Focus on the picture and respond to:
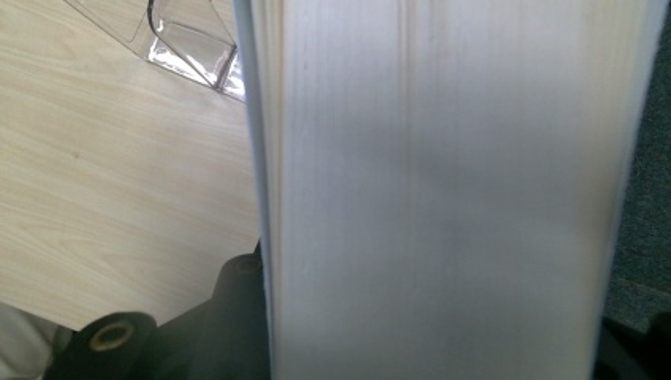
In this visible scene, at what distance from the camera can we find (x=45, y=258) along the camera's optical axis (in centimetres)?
32.0

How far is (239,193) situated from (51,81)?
21.2cm

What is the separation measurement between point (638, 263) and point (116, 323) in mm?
1292

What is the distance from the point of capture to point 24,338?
440 millimetres

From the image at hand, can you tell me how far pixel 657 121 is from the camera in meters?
0.973

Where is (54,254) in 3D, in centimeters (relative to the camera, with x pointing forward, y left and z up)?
(32.0, 26.3, -6.1)

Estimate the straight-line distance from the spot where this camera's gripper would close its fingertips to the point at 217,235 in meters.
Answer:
0.236

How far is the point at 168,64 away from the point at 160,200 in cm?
12.8

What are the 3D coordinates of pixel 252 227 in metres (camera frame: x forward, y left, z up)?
(0.314, 0.075, -0.034)

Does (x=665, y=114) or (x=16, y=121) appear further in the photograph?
(x=665, y=114)

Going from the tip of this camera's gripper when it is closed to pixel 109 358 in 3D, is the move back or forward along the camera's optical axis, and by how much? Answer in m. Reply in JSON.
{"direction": "back", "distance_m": 0.058}

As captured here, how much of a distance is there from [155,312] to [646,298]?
124.4 cm

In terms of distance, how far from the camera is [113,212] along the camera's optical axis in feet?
1.049

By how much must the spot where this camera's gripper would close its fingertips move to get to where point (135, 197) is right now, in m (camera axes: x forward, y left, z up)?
(0.207, 0.195, 0.000)

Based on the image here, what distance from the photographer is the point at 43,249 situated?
32.1cm

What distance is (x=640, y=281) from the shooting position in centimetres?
96.7

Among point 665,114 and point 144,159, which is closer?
point 144,159

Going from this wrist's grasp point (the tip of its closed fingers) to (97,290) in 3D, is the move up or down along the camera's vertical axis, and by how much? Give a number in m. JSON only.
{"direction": "down", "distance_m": 0.087}

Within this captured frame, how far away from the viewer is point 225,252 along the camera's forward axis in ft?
1.032

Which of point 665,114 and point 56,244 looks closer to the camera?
point 56,244

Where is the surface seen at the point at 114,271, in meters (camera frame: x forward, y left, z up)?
(0.318, 0.205, -0.076)

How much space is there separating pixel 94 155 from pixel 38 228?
0.284ft

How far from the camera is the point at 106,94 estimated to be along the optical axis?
1.059 feet

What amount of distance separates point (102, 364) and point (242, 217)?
26.6 cm

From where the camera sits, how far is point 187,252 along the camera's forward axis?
316 millimetres
